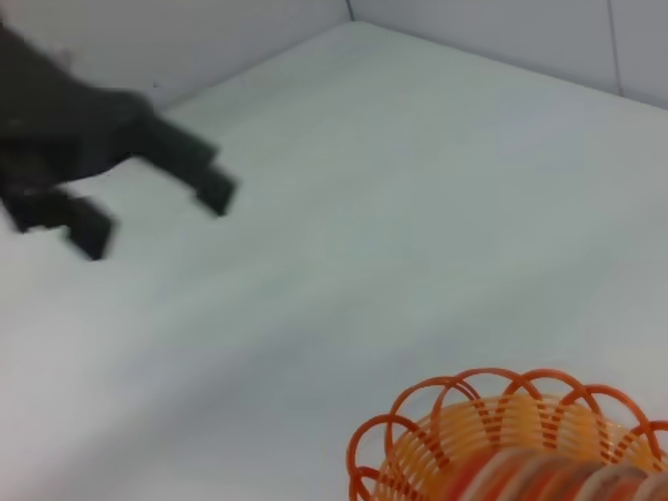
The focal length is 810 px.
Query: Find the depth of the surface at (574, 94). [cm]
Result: Looks like 68.8 cm.
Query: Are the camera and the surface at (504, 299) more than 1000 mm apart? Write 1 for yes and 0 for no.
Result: 0
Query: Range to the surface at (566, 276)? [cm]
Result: The camera is 50.5 cm from the surface at (566, 276).
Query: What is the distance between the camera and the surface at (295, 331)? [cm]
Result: Somewhere near 54.8 cm.
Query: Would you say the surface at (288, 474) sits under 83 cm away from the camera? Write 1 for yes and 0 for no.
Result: 1
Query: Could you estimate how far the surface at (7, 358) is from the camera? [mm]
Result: Depth: 642 mm.
